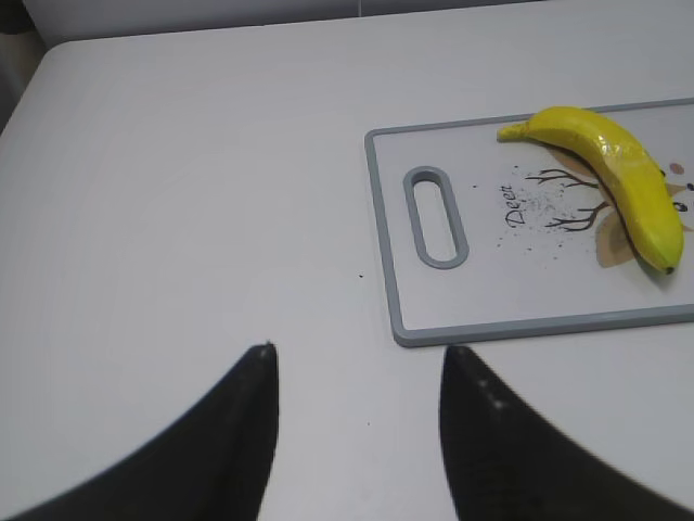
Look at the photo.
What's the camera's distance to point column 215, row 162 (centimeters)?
Point column 215, row 162 lies at roughly 49.7 centimetres from the camera.
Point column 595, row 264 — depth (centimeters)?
Point column 595, row 264 lies at roughly 39.7 centimetres from the camera.
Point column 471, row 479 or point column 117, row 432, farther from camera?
Of point column 471, row 479 and point column 117, row 432, the more remote from the camera is point column 117, row 432.
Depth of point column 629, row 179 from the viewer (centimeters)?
From the look of it, point column 629, row 179 is 41.2 centimetres from the camera.
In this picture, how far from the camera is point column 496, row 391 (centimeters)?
From where the picture was taken, point column 496, row 391 is about 9.5 centimetres away.
